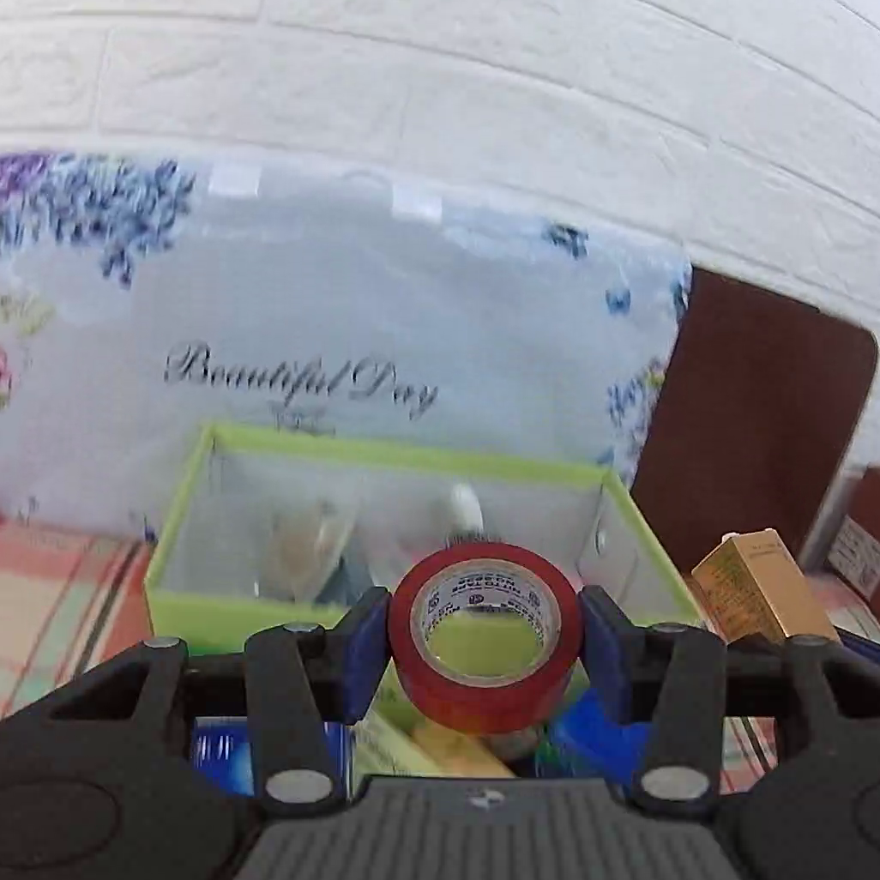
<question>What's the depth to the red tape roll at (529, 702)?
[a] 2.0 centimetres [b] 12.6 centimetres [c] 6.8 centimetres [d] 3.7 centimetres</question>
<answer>b</answer>
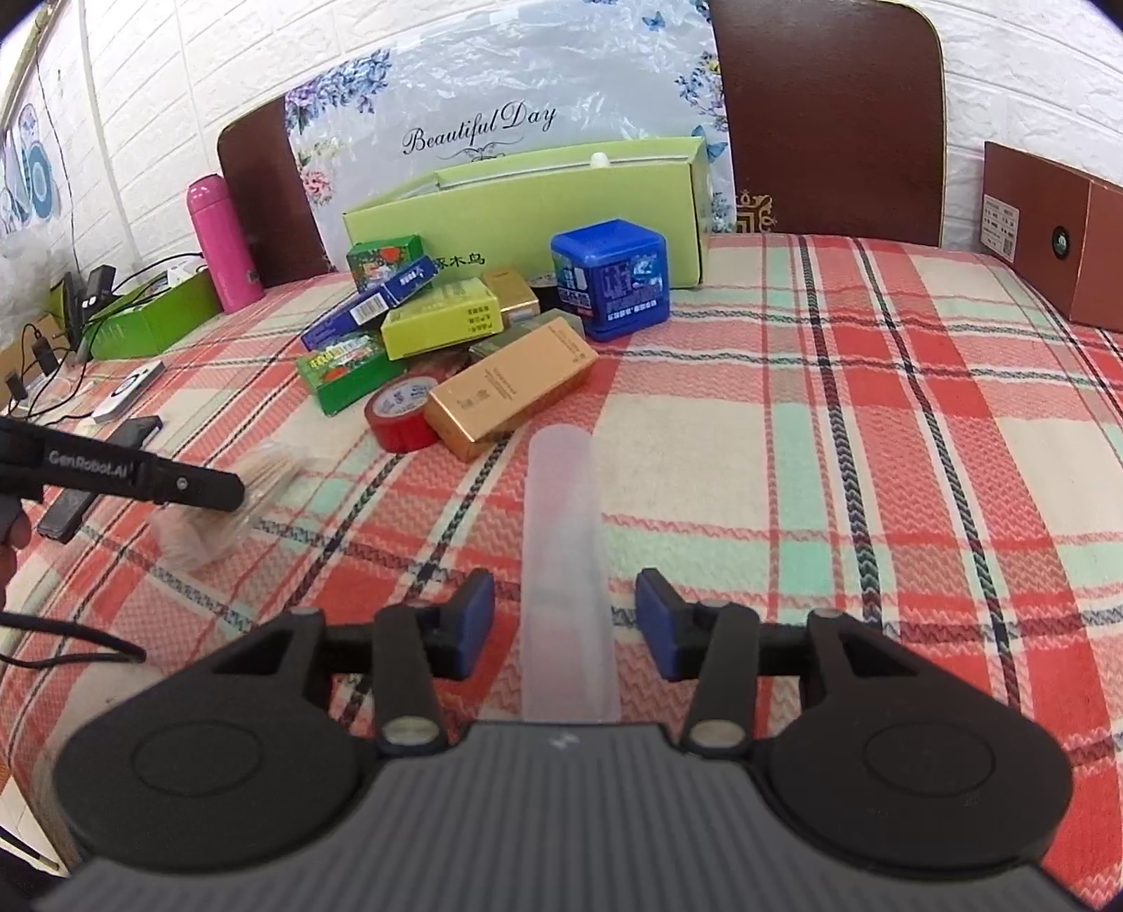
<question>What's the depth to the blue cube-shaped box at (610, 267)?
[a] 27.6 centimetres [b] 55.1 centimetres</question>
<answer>a</answer>
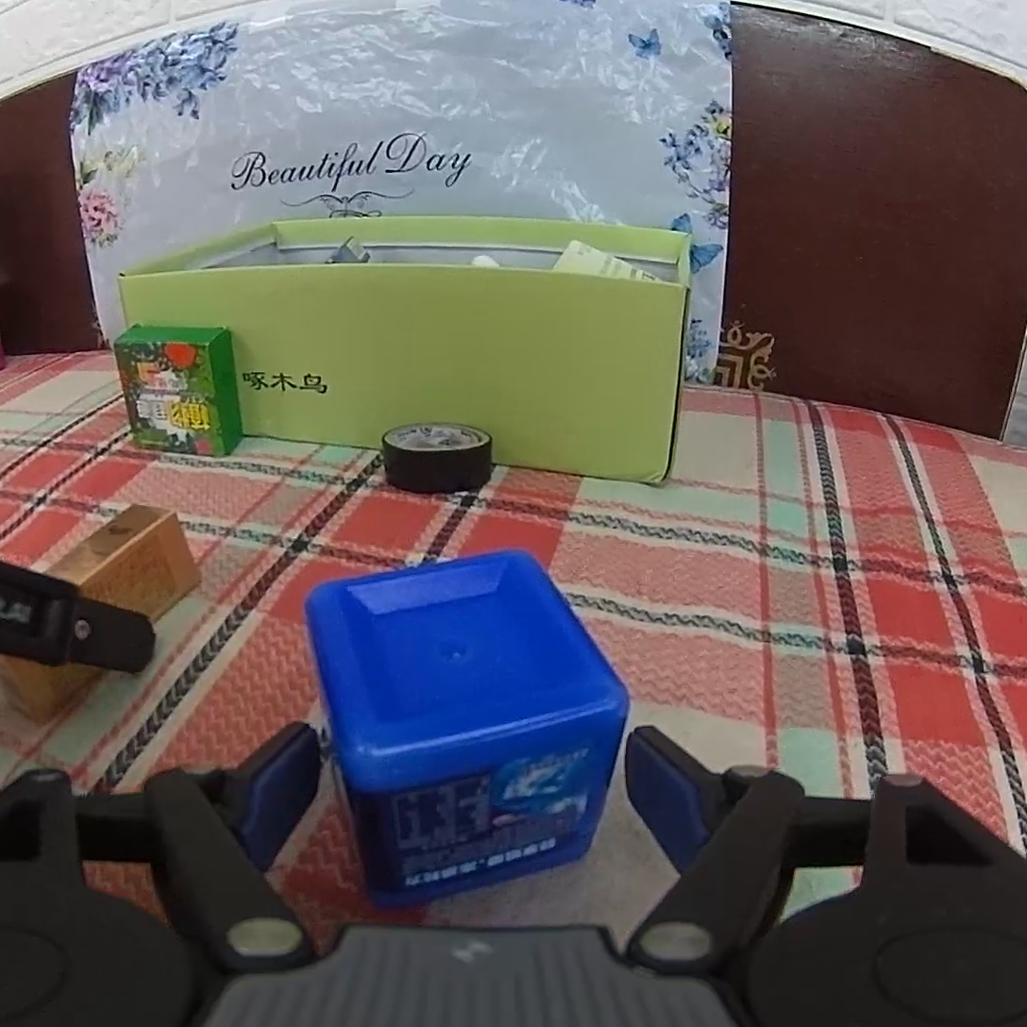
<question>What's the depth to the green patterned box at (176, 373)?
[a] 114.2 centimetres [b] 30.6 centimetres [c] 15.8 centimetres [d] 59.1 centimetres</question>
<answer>b</answer>
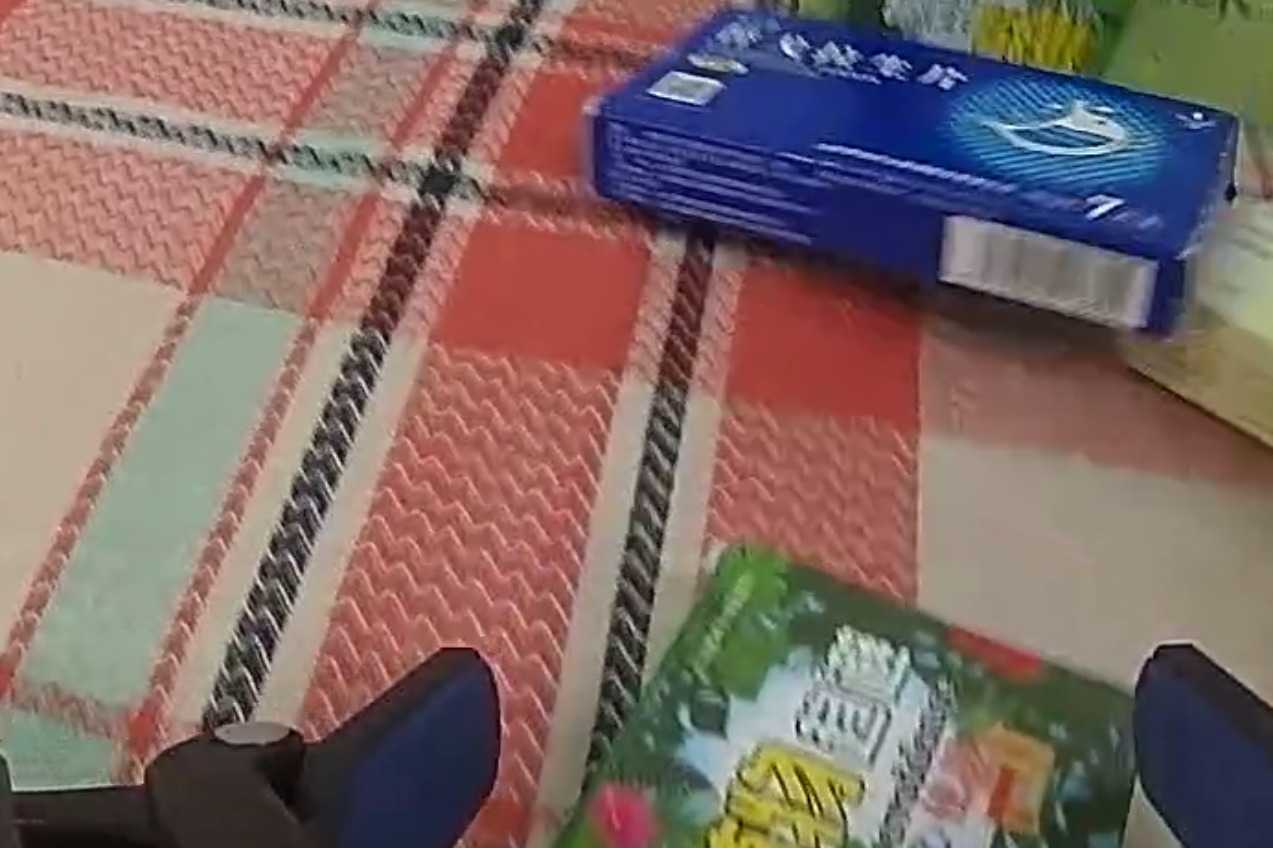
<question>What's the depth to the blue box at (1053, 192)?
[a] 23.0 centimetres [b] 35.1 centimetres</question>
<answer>a</answer>
